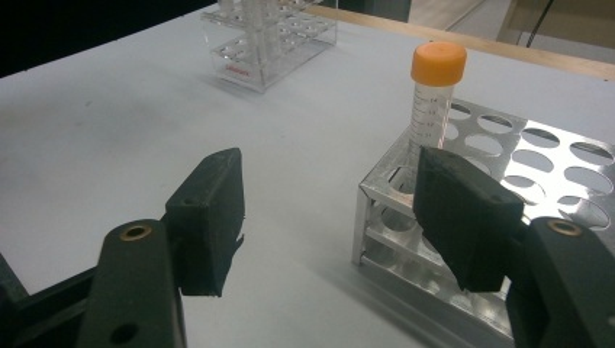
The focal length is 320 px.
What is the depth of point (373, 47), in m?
0.431
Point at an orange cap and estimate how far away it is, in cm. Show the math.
Position in the image: (438, 61)
Endpoints: (412, 64), (464, 64)
Size in pixels = 464 − 412 = 52 px
Real size ≈ 2.0 cm
Depth = focal length × real size ÷ size in pixels = 320 × 2.0 ÷ 52 = 12.3 cm
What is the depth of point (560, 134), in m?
0.173
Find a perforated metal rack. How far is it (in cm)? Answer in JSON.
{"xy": [551, 164], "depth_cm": 15.8}
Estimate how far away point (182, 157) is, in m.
0.283
